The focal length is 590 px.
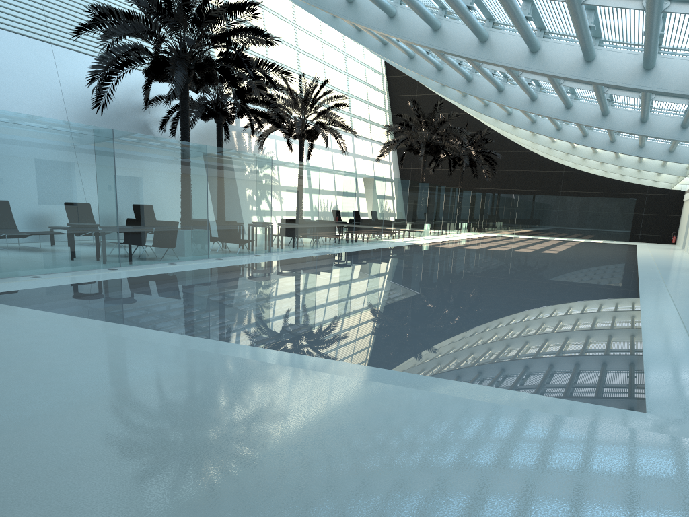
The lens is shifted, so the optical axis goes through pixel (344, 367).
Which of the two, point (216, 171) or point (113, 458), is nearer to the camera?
point (113, 458)

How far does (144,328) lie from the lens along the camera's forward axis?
6792 mm

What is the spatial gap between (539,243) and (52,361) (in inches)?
1175

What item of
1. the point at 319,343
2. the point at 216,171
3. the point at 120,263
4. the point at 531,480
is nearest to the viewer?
the point at 531,480

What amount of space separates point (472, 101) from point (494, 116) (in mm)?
1019

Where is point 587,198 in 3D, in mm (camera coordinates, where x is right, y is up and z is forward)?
(15374, 10664, 37078)

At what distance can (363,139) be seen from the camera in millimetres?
37791

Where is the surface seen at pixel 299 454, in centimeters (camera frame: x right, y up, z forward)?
(-27, -52, 350)

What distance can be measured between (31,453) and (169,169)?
1083 centimetres

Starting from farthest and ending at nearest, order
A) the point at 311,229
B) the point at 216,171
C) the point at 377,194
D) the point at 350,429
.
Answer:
1. the point at 377,194
2. the point at 311,229
3. the point at 216,171
4. the point at 350,429

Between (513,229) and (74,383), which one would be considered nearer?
(74,383)

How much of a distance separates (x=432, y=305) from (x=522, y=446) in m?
5.81

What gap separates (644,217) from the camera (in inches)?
1460

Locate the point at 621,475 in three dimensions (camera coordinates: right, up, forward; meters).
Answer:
(1.62, -0.63, 3.43)

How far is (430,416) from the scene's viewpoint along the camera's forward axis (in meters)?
4.25

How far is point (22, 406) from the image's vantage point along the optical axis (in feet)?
13.3

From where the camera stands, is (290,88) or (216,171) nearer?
(216,171)

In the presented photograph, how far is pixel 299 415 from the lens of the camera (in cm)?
414

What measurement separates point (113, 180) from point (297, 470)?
1020 centimetres

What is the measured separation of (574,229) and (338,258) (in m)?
26.3

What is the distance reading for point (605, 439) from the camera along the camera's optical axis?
3964 millimetres

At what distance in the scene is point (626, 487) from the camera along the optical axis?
129 inches

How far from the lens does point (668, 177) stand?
30.5 meters
